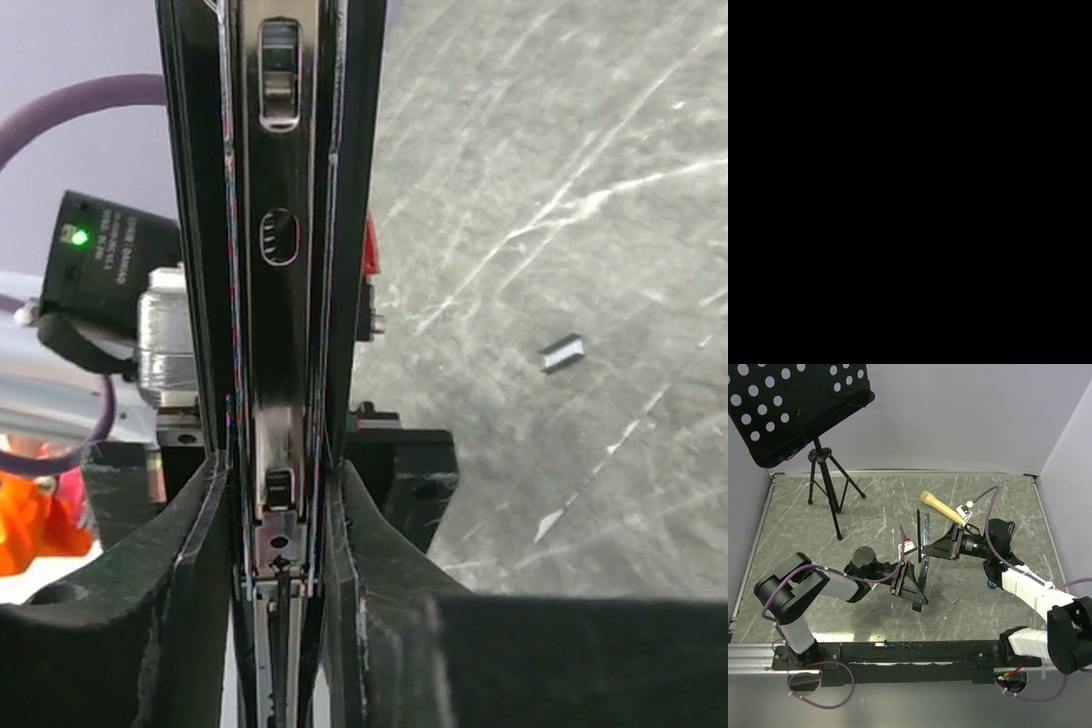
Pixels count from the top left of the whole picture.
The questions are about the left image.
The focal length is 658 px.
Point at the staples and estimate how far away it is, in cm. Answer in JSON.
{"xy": [563, 350], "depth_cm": 36.8}
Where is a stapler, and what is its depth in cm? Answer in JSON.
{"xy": [285, 327], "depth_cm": 11.4}
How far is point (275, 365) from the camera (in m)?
0.118
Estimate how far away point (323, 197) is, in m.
0.103
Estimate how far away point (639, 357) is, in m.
0.325
